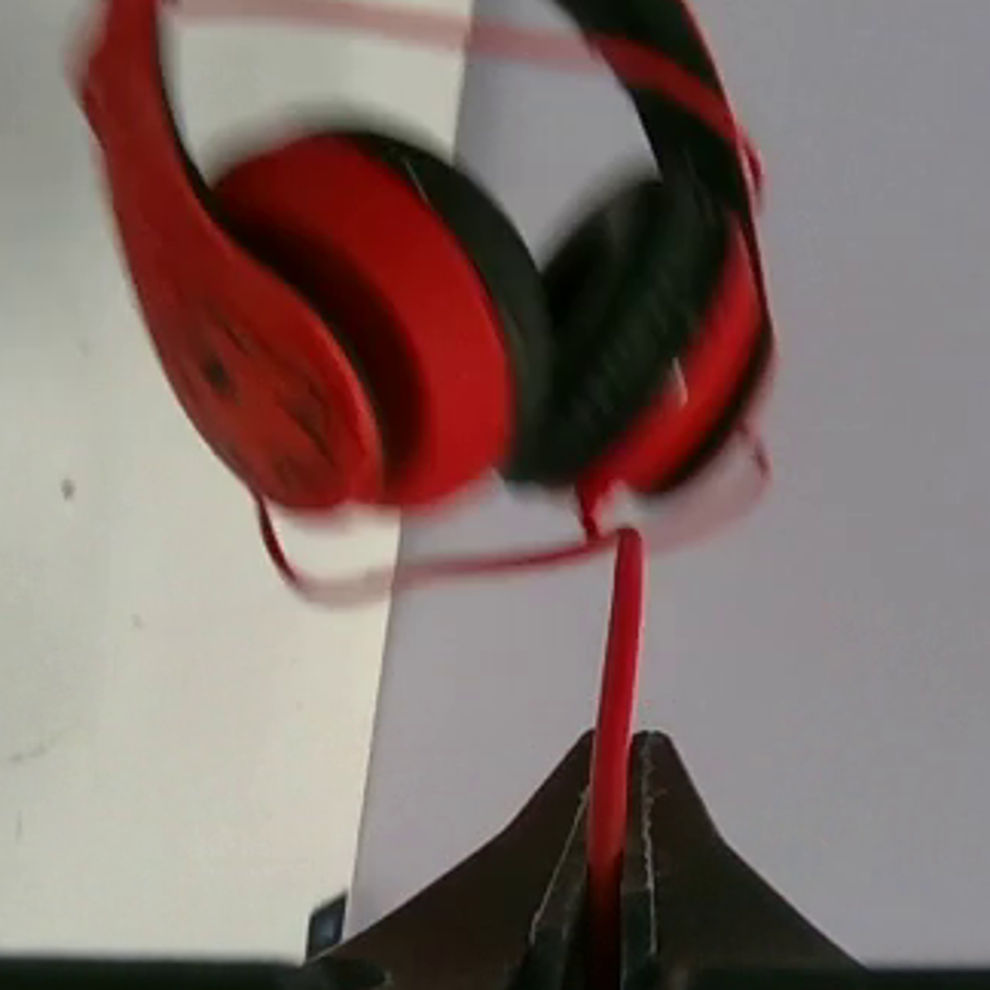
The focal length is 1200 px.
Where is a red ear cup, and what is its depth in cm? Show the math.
Location: (340, 212)
Edge pixels: (321, 133), (479, 474)
Apparent span = sqrt((479 - 321)**2 + (474 - 133)**2) = 376 px
True span ~ 7.4 cm
Depth = focal length * true span / apparent span = 1200 * 7.4 / 376 = 23.6 cm
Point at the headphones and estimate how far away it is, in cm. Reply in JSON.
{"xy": [365, 340], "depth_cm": 23.4}
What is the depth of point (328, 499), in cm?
24.7
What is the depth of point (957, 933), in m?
0.581
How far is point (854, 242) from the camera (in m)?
0.544
